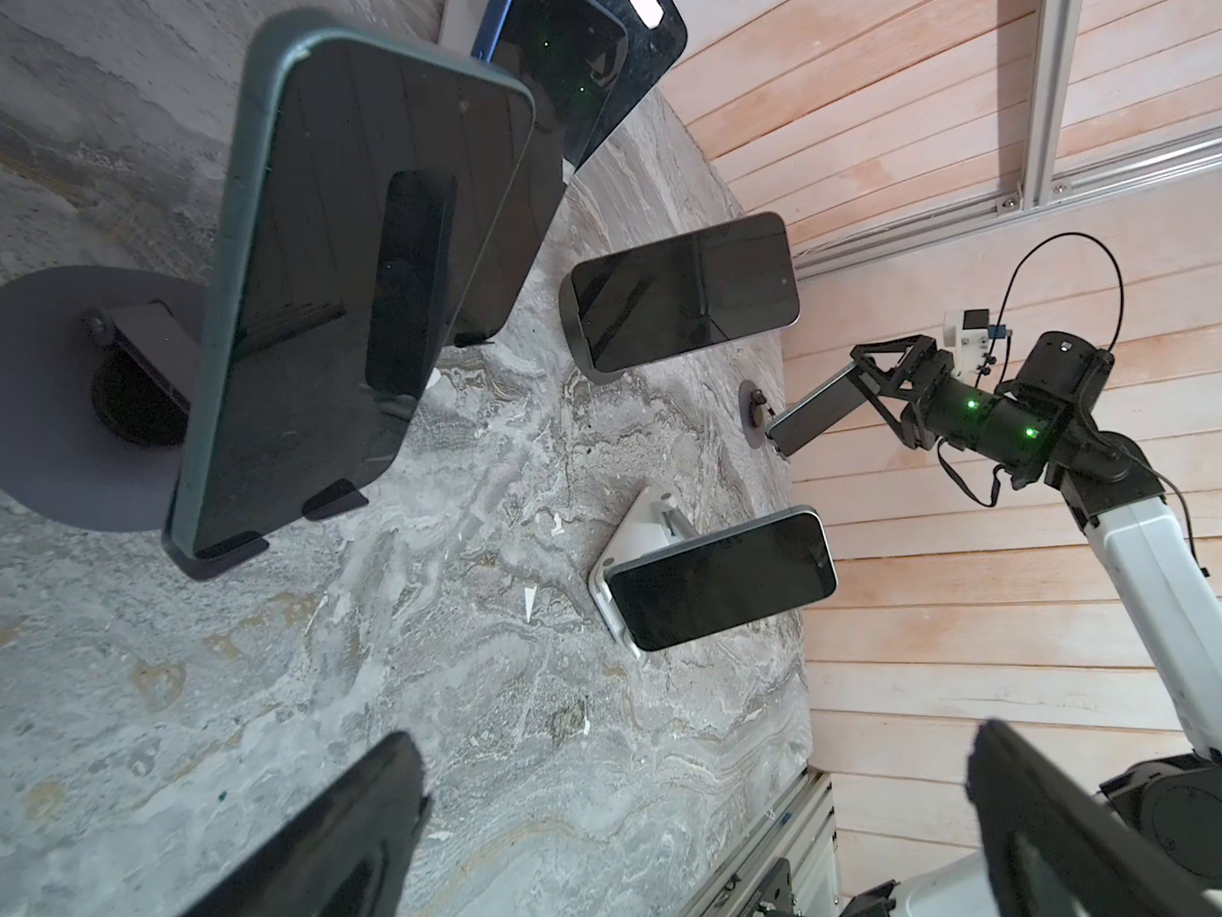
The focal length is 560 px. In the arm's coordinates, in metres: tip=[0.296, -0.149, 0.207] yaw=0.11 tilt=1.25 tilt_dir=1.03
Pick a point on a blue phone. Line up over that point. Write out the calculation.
Blue phone: pixel (547, 34)
Going straight down, the gripper lands at: (157, 729)
Gap right in the image: about -0.002 m
Gap up in the image: about 0.207 m
Image right, in the arm's axes = (cos(yaw), sin(yaw)) = (cos(0.11), sin(0.11)) = (0.994, 0.110)
Image up, in the arm's axes = (-sin(yaw), cos(yaw)) = (-0.110, 0.994)
Move = gap right * image right + gap up * image up = -0.002 * (0.994, 0.110) + 0.207 * (-0.110, 0.994) = (-0.025, 0.206) m
New position = tip + move = (0.296, -0.149) + (-0.025, 0.206) = (0.271, 0.057) m
Distance to move = sqrt((-0.025)^2 + 0.206^2) = 0.208 m
Lined up to begin with (within 0.02 m)? 0.208 >= 0.02, so no
